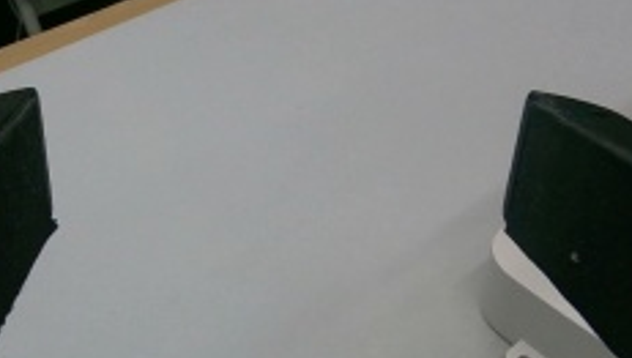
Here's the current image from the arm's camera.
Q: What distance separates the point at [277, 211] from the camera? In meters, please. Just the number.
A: 0.282
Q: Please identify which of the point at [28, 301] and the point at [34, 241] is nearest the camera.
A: point at [34, 241]
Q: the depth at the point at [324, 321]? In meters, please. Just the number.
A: 0.232
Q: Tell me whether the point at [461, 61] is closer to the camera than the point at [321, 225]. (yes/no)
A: No
